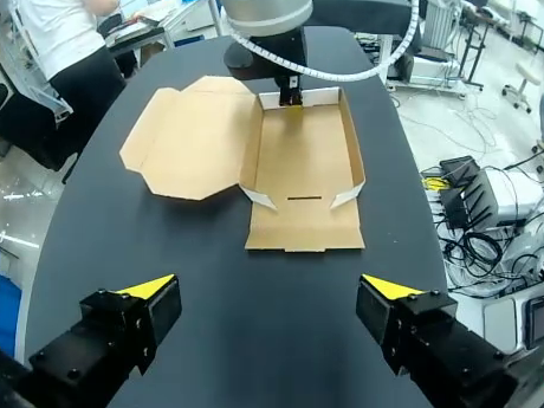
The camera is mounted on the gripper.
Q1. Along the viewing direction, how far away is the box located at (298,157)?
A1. 0.367 m

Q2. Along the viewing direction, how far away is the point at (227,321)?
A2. 0.263 m

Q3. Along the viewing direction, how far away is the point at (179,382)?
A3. 0.226 m

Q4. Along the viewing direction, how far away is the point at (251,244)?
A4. 0.307 m

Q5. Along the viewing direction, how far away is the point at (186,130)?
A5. 0.345 m

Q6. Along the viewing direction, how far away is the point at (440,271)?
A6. 0.251 m

